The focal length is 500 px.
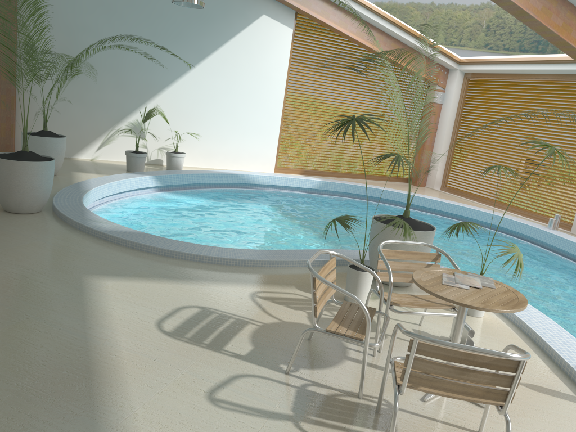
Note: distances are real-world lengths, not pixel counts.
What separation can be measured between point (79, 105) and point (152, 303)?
281 inches

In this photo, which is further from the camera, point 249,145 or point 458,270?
point 249,145

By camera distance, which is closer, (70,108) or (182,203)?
(182,203)

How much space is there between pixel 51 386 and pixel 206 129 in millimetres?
8645

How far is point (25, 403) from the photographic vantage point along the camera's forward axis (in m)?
2.58

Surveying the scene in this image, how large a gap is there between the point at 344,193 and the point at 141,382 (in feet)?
29.7

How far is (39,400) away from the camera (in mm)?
2621

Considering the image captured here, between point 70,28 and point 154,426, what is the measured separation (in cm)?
890

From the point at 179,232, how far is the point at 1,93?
480 centimetres

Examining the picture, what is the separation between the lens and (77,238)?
5.24 m

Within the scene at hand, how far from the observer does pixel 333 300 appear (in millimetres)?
3581

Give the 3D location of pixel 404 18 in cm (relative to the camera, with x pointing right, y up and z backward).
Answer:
(407, 690, -1747)

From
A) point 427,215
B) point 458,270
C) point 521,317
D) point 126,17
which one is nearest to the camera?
point 458,270

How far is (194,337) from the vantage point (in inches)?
138

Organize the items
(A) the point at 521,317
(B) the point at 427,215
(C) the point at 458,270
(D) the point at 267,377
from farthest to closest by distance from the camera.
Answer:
(B) the point at 427,215, (A) the point at 521,317, (C) the point at 458,270, (D) the point at 267,377

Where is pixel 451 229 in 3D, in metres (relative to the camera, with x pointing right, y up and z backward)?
(1.52, -0.13, -4.65)

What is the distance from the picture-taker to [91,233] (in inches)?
213

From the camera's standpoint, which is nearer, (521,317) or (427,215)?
(521,317)

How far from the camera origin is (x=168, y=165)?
1025 cm

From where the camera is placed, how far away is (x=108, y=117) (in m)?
10.0

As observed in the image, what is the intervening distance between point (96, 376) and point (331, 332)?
141 cm

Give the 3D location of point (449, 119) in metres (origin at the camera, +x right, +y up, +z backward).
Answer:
(4.12, 2.46, -12.70)

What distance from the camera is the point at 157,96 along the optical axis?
10.3m
